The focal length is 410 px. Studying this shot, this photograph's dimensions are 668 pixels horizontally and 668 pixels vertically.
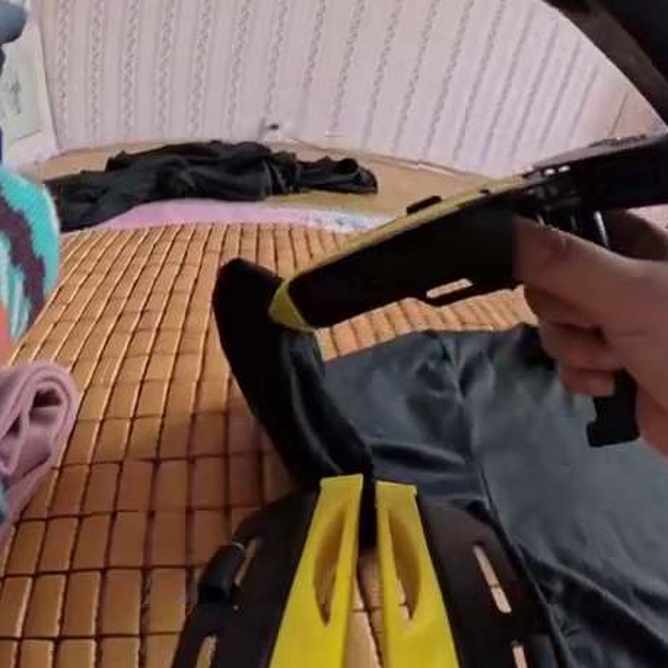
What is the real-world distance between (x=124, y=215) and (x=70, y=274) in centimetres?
25.7

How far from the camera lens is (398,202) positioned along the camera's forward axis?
957mm

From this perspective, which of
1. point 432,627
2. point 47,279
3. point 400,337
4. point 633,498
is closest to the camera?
point 432,627

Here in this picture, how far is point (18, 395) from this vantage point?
21.2 centimetres

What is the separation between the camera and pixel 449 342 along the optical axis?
1.354ft

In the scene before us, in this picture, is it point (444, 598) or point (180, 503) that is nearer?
point (444, 598)

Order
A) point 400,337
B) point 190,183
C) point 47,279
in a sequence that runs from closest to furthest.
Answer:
point 47,279
point 400,337
point 190,183

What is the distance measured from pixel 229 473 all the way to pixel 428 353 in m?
0.224

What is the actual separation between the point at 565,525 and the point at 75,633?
322 mm

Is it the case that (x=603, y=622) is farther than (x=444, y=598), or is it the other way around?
(x=603, y=622)

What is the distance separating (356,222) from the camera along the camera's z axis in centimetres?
76.5

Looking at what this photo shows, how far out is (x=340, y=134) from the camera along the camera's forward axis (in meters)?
1.482

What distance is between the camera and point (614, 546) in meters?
0.233

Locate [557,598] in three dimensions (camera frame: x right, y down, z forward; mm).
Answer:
(141, 156, 191)

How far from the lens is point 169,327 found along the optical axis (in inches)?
15.10

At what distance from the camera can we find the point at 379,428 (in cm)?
29.6

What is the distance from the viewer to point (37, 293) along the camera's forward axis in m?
0.207

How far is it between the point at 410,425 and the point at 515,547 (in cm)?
12.1

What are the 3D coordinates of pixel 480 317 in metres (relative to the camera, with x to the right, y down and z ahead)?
(0.184, -0.028, 0.510)

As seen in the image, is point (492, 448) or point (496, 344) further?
point (496, 344)

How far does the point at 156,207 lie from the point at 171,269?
303mm

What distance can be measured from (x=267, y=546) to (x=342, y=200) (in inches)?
34.22

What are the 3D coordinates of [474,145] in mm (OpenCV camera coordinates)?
(560, -841, 1668)
